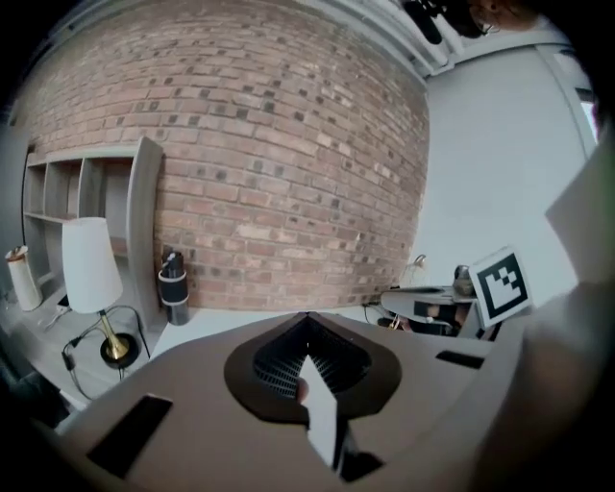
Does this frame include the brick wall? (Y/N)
Y.

